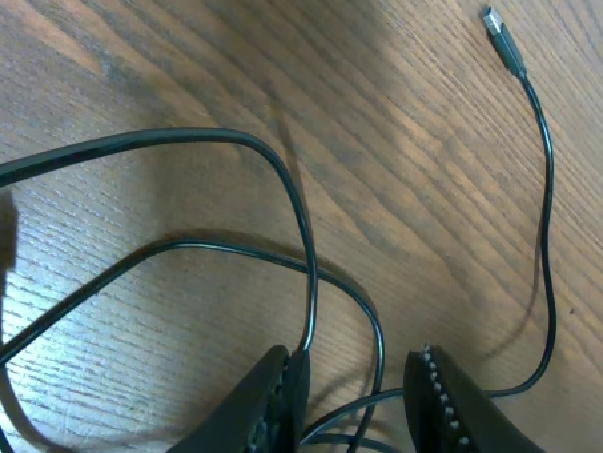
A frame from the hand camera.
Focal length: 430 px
The small plug located at (502, 39): offset from the fingertips, in the hand frame? A rough figure will do. -> right: 8 cm / up: 6 cm / forward: 20 cm
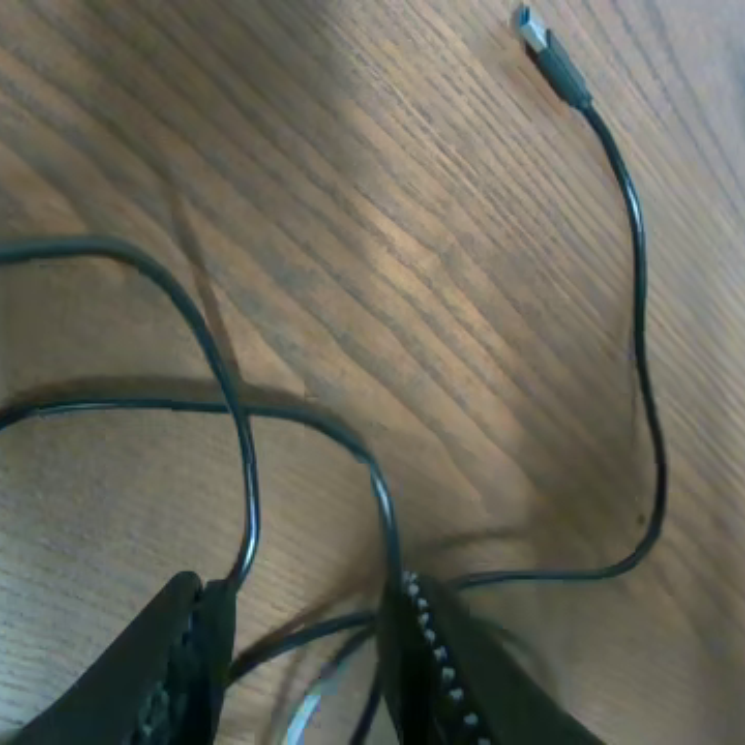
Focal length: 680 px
The small plug located at (549, 54): offset from the fingertips, in the hand frame? A rough figure will do. -> right: 9 cm / up: 7 cm / forward: 22 cm
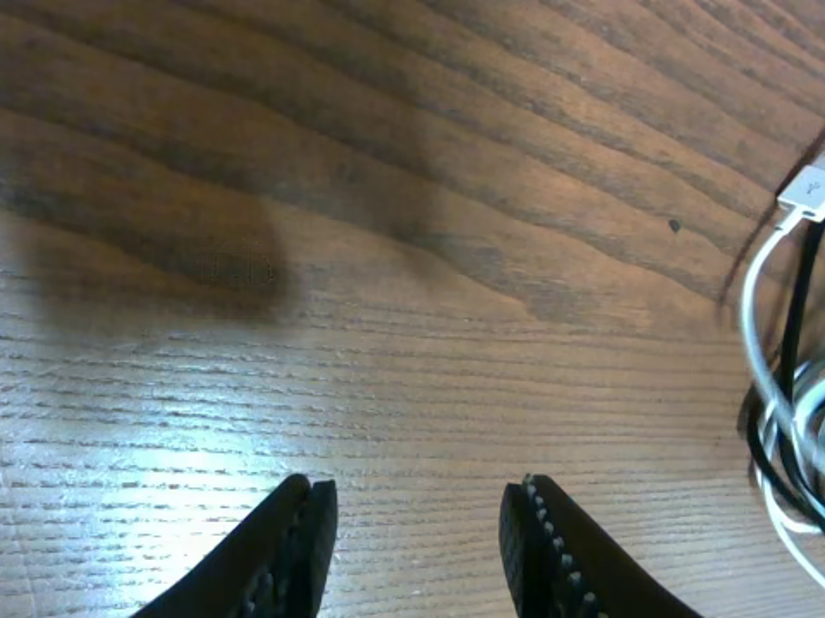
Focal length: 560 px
The USB plug: offset from the fingertips, in the hand frame? A rough figure will do. -> right: 13 cm / up: 3 cm / forward: 10 cm
